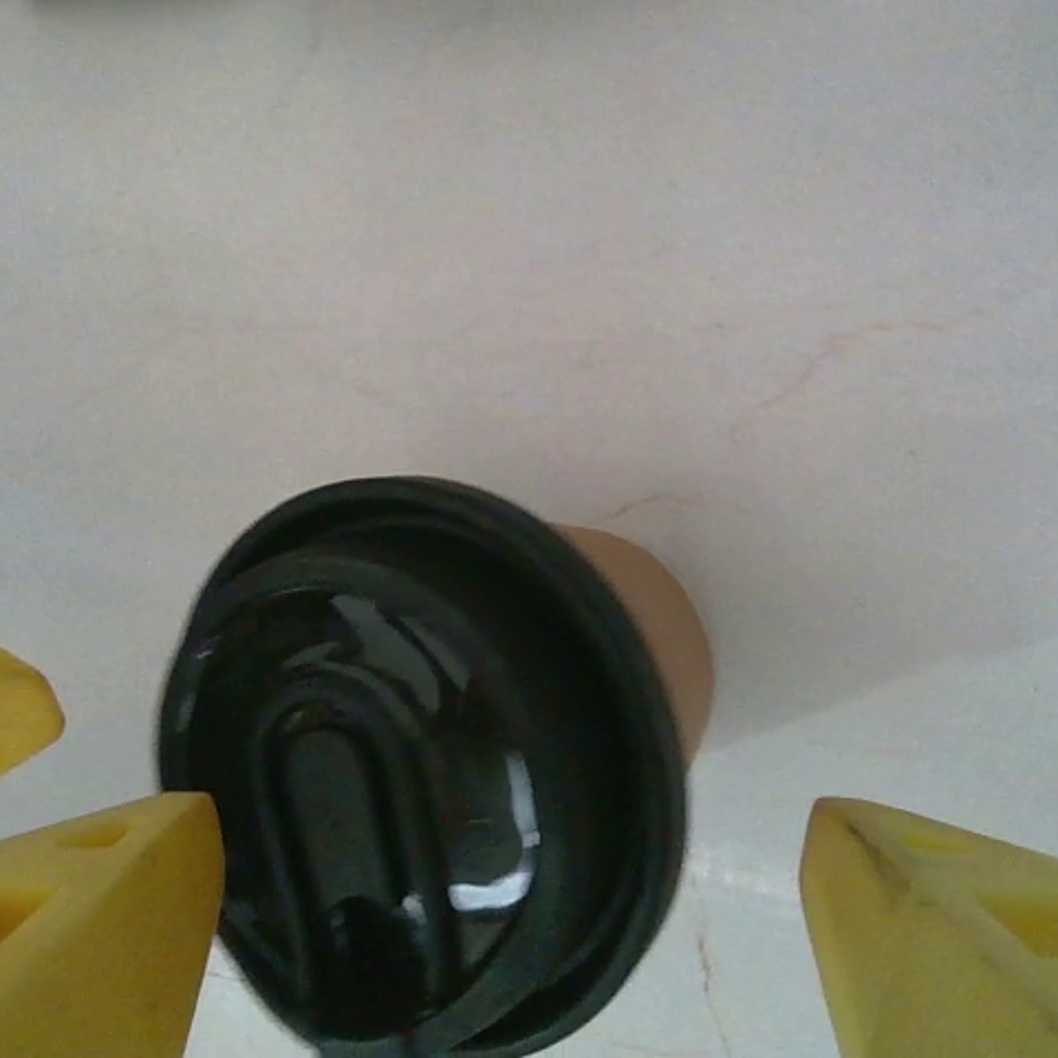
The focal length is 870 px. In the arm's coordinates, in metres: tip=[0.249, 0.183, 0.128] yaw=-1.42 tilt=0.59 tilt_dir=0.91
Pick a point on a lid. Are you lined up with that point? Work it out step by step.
Lid: at (419, 761)
Spot straight below the gripper: (562, 796)
Offset right in the picture ≈ -0.018 m
Offset up in the picture ≈ 0.003 m
Picture right, in the arm's axes = (cos(yaw), sin(yaw)) = (cos(-1.42), sin(-1.42)) = (0.150, -0.989)
Picture up, in the arm's axes = (-sin(yaw), cos(yaw)) = (0.989, 0.150)
Move = offset right × picture right + offset up × picture up = -0.018 × (0.150, -0.989) + 0.003 × (0.989, 0.150) = (0.000, 0.018) m
Goal = tip + move = (0.249, 0.183) + (0.000, 0.018) = (0.249, 0.201) m
Distance to move = √(0.000² + 0.018²) = 0.018 m
Lined up (within 0.02 m)? 0.018 < 0.02, so yes
